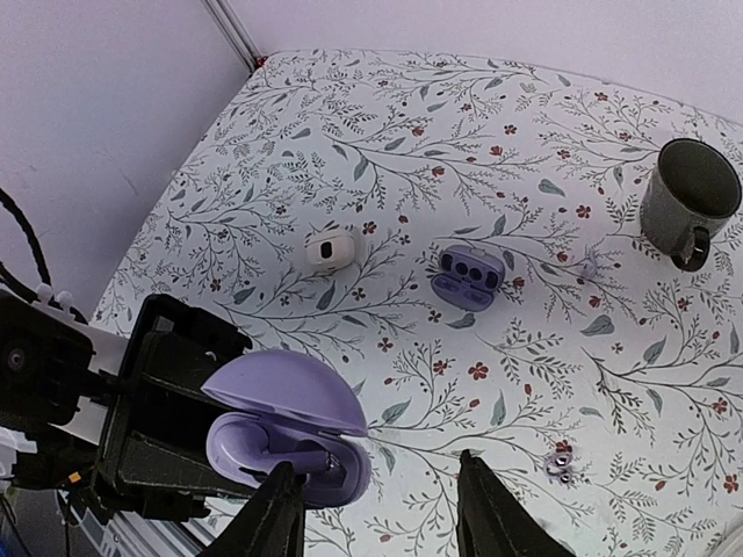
Query: Left/right offset of the dark mug with respect to the end effector?
Options: left by 32.3 centimetres | right by 32.3 centimetres
Result: right by 32.3 centimetres
Query: The charging case near (282,391) is how far from the camera?
Options: 41.3 centimetres | 4.5 centimetres | 19.7 centimetres | 9.4 centimetres
Result: 9.4 centimetres
Query: pointing at the charging case near (282,391): required horizontal and vertical move
Options: right by 2.4 centimetres and up by 2.1 centimetres | left by 2.4 centimetres and down by 2.1 centimetres | right by 2.4 centimetres and down by 2.1 centimetres | left by 2.4 centimetres and up by 2.1 centimetres
Result: left by 2.4 centimetres and up by 2.1 centimetres
